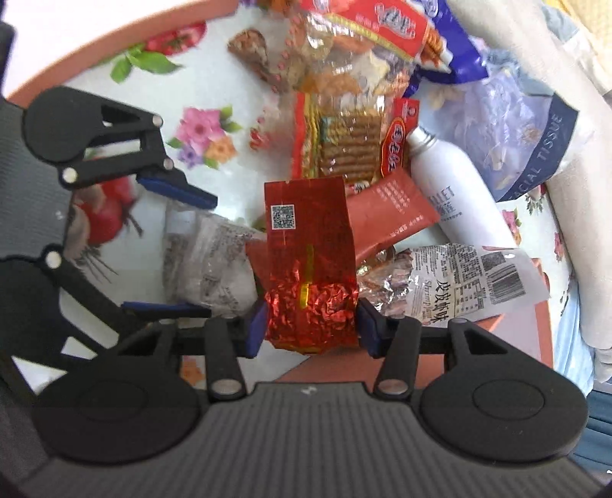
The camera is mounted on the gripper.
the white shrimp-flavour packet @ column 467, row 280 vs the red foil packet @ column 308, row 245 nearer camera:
red foil packet
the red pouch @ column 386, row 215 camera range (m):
0.222
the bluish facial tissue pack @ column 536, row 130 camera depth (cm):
18.8
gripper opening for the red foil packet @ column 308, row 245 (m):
0.043
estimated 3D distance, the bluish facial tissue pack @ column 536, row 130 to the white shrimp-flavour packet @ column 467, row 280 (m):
0.160
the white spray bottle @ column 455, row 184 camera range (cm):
21.5
